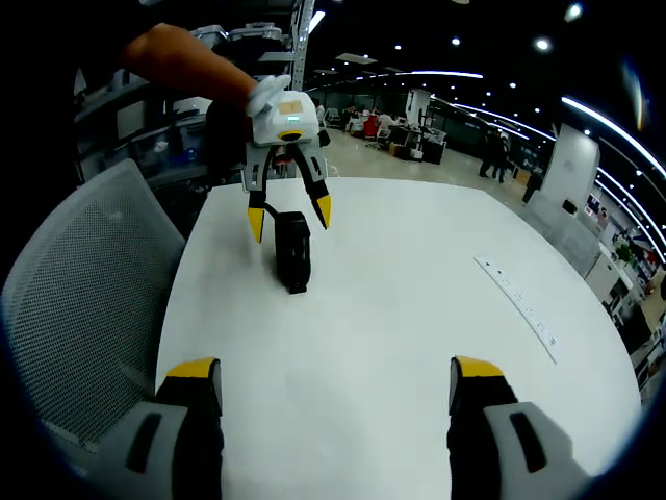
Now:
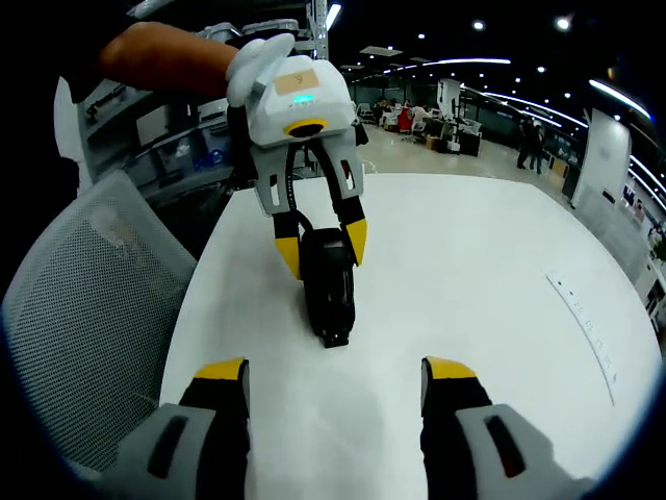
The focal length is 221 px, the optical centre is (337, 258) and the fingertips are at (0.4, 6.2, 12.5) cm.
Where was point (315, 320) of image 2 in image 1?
[282, 272]
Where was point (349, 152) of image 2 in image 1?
[316, 152]
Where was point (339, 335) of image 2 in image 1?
[300, 284]
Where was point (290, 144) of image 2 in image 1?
[273, 146]
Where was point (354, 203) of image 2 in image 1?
[321, 184]
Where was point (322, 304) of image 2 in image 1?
[287, 259]
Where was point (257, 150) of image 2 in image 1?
[251, 146]
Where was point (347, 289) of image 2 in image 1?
[305, 251]
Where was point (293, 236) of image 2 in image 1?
[262, 209]
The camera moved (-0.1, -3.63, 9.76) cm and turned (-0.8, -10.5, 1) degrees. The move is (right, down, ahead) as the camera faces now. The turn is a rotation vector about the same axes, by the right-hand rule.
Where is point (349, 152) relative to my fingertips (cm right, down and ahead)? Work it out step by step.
In image 1: (316, 152)
Lens distortion: small
With the camera's turn undone = (316, 152) rotated by (0.8, 10.5, -1) degrees = (355, 148)
Disparity in x = 355 - 349 = 6 px, too small to triangulate
Estimated depth: about 17.2 cm
Right of the camera: about 1.0 cm
Down from the camera: about -9.0 cm
From the fingertips = (right, down, depth) - fingertips = (1.0, -9.0, 17.2) - (0.4, 6.2, 12.5) = (0.6, -15.2, 4.7) cm
Would the fingertips close on that exact spot? no
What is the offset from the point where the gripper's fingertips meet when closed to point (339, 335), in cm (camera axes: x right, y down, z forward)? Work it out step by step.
In image 1: (300, 284)
Lens distortion: small
With the camera's turn undone = (300, 284) rotated by (0.8, 10.5, -1) degrees = (341, 281)
Disparity in y = 281 - 335 = -54 px
Pixels from centre = 281 - 258 = 23 px
Depth = (focal length * move down - pixels from centre * move ahead) / disparity = (221 * (-3.63) - 23 * 9.76) / (-54) = (-802.23 - 224.48) / (-54) = -1026.71 / (-54) = 19.0 cm
Right of the camera: about 0.3 cm
Down from the camera: about 7.0 cm
From the fingertips = (right, down, depth) - fingertips = (0.3, 7.0, 19.0) - (0.4, 6.2, 12.5) = (-0.1, 0.8, 6.5) cm
Would the fingertips close on that exact spot? no
